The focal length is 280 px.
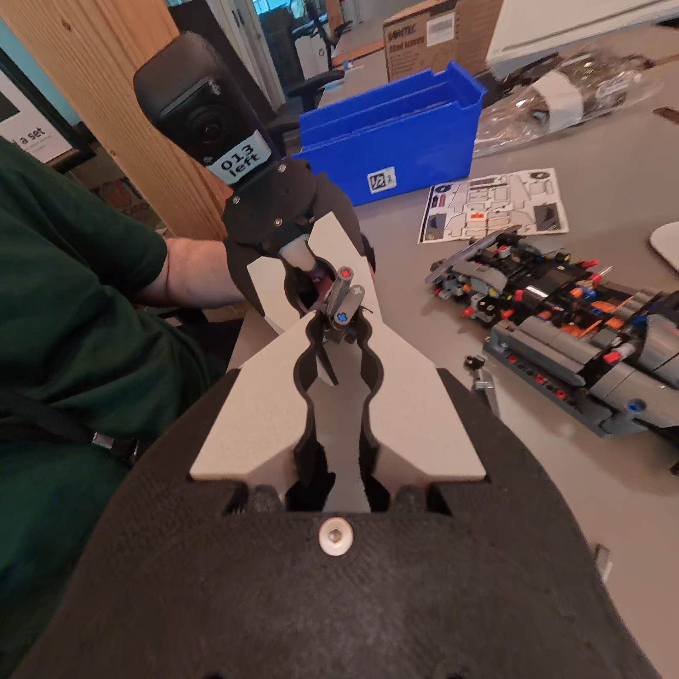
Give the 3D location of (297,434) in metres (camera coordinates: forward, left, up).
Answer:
(0.072, 0.011, -0.024)

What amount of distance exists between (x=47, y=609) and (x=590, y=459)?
14.86 inches

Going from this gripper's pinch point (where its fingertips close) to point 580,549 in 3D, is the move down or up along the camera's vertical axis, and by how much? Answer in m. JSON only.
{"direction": "down", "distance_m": 0.053}

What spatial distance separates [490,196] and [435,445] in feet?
1.411

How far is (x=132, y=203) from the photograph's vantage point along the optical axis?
7.966ft

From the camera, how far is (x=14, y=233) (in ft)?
0.757

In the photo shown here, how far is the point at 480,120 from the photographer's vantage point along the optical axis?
0.450 m

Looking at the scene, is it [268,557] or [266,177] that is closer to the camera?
[268,557]

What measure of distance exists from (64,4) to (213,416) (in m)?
0.677

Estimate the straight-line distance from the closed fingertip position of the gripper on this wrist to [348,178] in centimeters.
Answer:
37.1

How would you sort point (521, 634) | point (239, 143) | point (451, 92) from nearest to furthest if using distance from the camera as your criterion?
point (521, 634)
point (239, 143)
point (451, 92)

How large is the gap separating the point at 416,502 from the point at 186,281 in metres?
0.425

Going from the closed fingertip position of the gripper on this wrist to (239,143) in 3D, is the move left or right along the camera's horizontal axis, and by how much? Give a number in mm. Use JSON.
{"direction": "left", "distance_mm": 61}

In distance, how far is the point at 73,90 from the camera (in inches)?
18.53

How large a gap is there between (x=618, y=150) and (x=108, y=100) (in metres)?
0.774

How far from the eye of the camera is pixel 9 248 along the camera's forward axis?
8.68 inches

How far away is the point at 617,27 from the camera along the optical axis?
0.185 meters

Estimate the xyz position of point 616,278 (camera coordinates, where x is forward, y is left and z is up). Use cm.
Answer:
(26.1, -25.3, 5.6)

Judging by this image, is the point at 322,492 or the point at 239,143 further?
the point at 322,492

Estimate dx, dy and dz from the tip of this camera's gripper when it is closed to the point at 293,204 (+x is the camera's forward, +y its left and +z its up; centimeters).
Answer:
(4.1, 3.2, 7.7)

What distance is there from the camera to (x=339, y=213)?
188 mm

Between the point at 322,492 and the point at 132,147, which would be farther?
the point at 132,147

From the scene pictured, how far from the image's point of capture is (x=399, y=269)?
35.4cm

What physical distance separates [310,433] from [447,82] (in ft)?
2.160

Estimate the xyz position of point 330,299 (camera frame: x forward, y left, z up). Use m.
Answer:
(0.129, 0.004, 0.018)

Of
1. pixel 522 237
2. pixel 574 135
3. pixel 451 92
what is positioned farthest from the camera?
pixel 451 92

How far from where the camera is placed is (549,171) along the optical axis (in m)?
0.387
